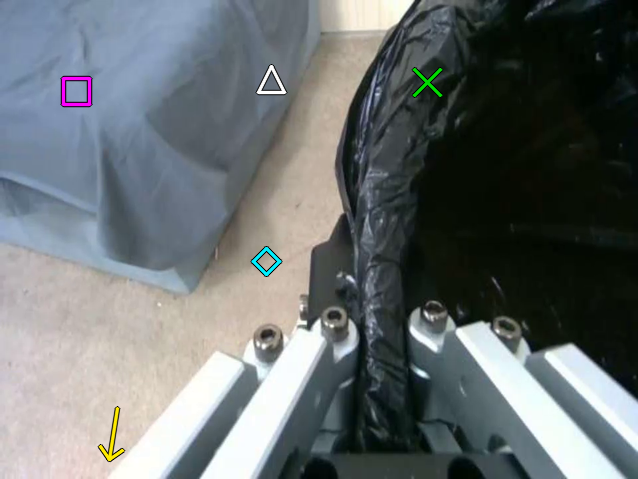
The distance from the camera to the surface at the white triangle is 0.649 m.
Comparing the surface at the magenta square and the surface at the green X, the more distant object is the surface at the magenta square.
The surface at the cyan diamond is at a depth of 0.616 m.
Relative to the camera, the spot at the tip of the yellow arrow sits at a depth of 0.477 m.
